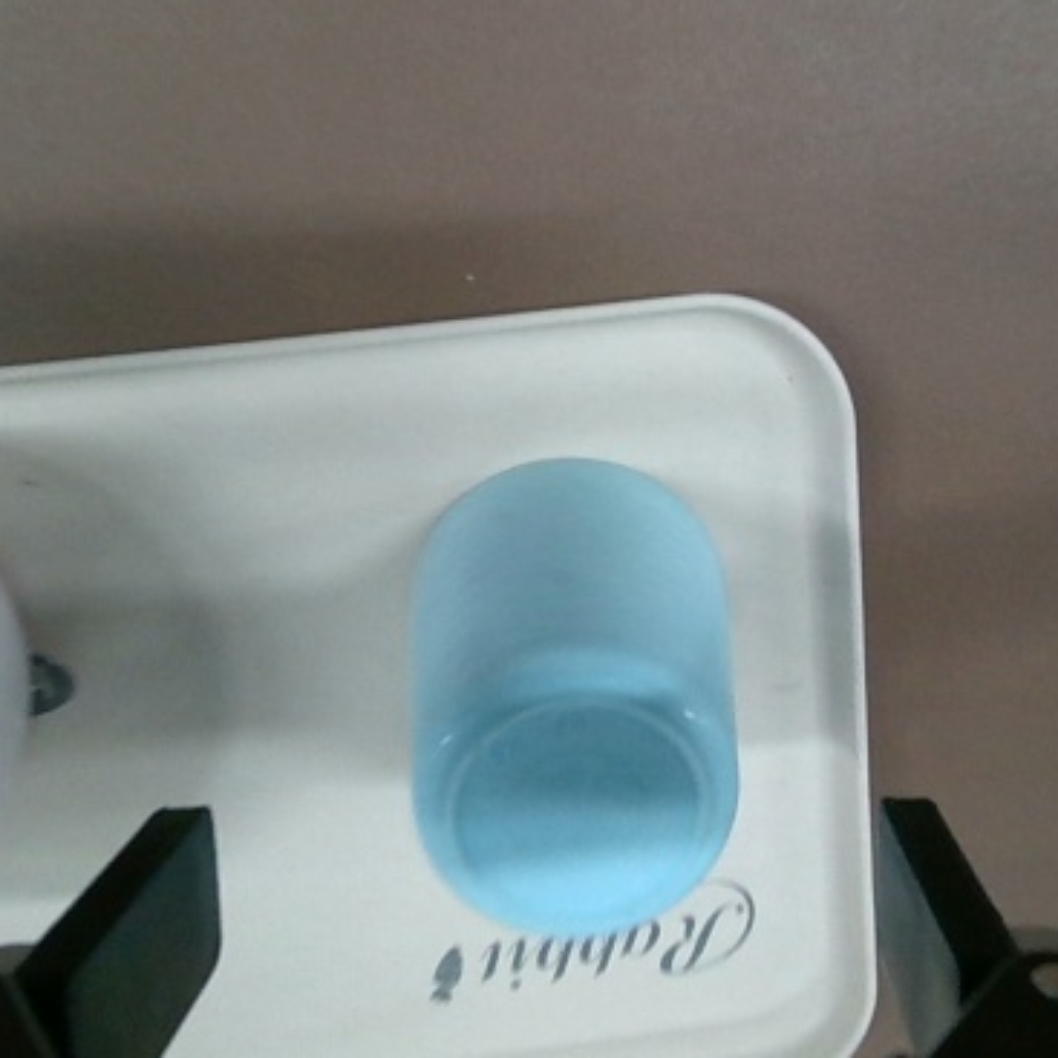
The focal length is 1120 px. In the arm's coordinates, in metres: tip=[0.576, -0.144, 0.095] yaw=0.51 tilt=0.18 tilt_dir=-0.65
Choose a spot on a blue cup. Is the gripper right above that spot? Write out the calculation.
Blue cup: pixel (572, 603)
Going straight down, the gripper lands at: (551, 755)
Offset right in the picture ≈ 0.005 m
Offset up in the picture ≈ 0.015 m
Picture right, in the arm's axes = (cos(yaw), sin(yaw)) = (cos(0.51), sin(0.51)) = (0.873, 0.488)
Picture up, in the arm's axes = (-sin(yaw), cos(yaw)) = (-0.488, 0.873)
Move = offset right × picture right + offset up × picture up = 0.005 × (0.873, 0.488) + 0.015 × (-0.488, 0.873) = (-0.003, 0.016) m
Goal = tip + move = (0.576, -0.144) + (-0.003, 0.016) = (0.573, -0.128) m
Distance to move = √((-0.003)² + 0.016²) = 0.016 m
Lined up (within 0.02 m)? 0.016 < 0.02, so yes
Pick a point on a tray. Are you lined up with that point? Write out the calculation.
Tray: pixel (200, 520)
Going straight down, the gripper lands at: (551, 755)
Offset right in the picture ≈ -0.079 m
Offset up in the picture ≈ 0.013 m
Picture right, in the arm's axes = (cos(yaw), sin(yaw)) = (cos(0.51), sin(0.51)) = (0.873, 0.488)
Picture up, in the arm's axes = (-sin(yaw), cos(yaw)) = (-0.488, 0.873)
Move = offset right × picture right + offset up × picture up = -0.079 × (0.873, 0.488) + 0.013 × (-0.488, 0.873) = (-0.075, -0.027) m
Goal = tip + move = (0.576, -0.144) + (-0.075, -0.027) = (0.501, -0.171) m
Distance to move = √((-0.075)² + (-0.027)²) = 0.080 m
Lined up (within 0.02 m)? 0.080 ≥ 0.02, so no
